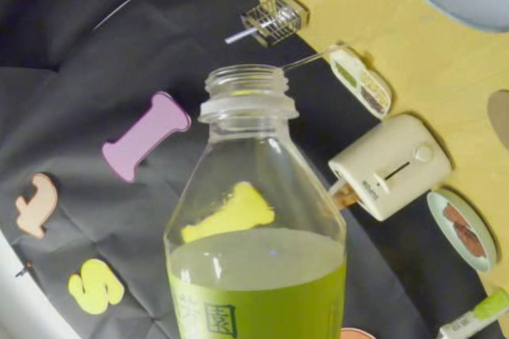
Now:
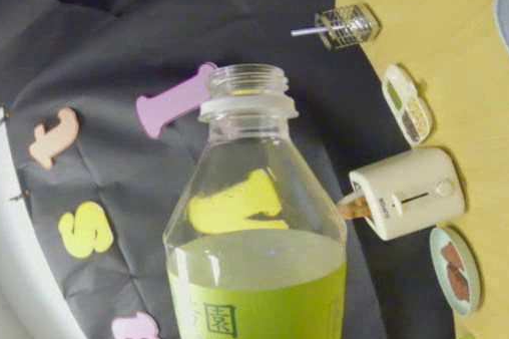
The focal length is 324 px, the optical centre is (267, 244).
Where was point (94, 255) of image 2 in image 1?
[111, 308]
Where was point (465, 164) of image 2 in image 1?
[436, 123]
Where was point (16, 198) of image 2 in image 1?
[21, 272]
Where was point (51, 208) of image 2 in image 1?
[57, 274]
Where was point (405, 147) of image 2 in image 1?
[374, 122]
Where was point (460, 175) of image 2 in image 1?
[435, 135]
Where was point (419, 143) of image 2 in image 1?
[386, 114]
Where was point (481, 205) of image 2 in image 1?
[466, 159]
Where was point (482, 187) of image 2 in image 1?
[461, 141]
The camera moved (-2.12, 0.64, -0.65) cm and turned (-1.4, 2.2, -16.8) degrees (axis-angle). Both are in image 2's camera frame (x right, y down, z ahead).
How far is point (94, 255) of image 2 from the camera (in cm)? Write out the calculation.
In image 1: (111, 308)
Lens distortion: too large to triangulate
Estimated depth ≈ 97.8 cm
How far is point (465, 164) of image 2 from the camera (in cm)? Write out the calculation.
In image 1: (436, 123)
Lens distortion: too large to triangulate
Estimated depth ≈ 49.6 cm
